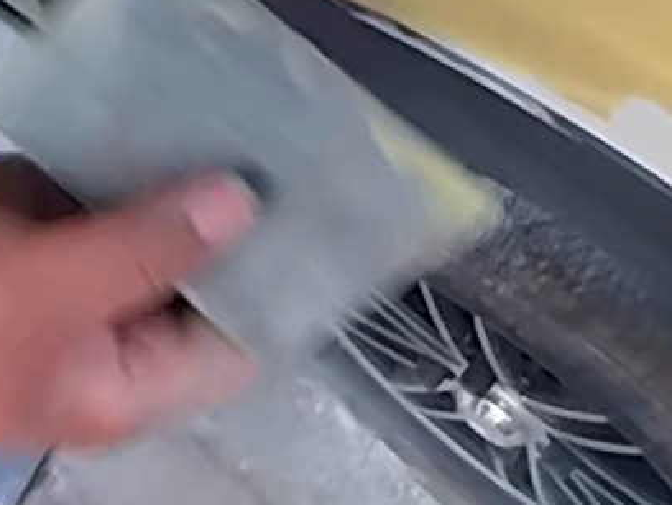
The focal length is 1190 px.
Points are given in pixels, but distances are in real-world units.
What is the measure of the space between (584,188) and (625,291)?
6.21 inches

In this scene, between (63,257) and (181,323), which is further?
(181,323)

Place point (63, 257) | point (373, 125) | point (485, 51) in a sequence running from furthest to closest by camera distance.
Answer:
1. point (485, 51)
2. point (373, 125)
3. point (63, 257)

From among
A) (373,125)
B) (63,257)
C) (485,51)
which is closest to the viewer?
(63,257)

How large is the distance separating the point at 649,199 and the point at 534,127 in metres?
0.046

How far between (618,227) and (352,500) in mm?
684

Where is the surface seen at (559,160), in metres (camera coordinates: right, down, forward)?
(0.077, -0.032, 0.408)

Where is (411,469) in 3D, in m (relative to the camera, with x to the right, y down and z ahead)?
(0.067, 0.190, 1.062)

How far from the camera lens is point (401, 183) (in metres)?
0.323

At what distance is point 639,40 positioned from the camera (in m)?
0.349

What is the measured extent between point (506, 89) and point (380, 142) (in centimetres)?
9.5

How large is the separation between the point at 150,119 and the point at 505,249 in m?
0.278

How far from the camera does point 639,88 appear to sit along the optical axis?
35.9 centimetres

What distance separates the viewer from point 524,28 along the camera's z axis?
374 millimetres

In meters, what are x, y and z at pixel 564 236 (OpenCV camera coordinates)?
(0.109, -0.008, 0.561)

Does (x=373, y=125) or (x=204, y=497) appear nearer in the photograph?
(x=373, y=125)

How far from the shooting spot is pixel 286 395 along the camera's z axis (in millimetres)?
1097

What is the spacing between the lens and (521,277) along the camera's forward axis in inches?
22.64

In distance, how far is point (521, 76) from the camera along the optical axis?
391 mm

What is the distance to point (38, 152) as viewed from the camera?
1.113 ft

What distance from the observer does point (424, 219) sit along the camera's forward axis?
32.2cm

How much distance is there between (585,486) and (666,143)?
1.569 ft
